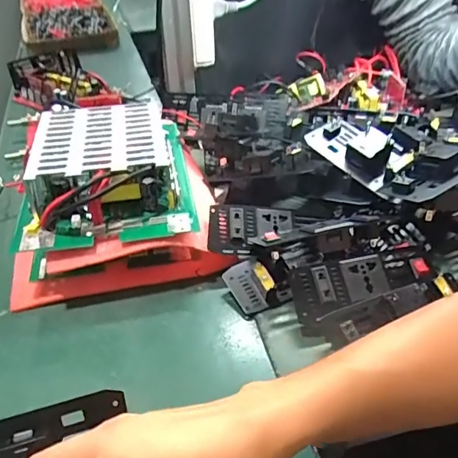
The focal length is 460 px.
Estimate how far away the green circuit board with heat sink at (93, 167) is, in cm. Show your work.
Opposite edges: (16, 225), (199, 225)
True size ≈ 20.3 cm
Apparent size = 199 − 16 = 183 px
Distance = focal length × true size / apparent size = 460 × 20.3 / 183 = 51.0 cm
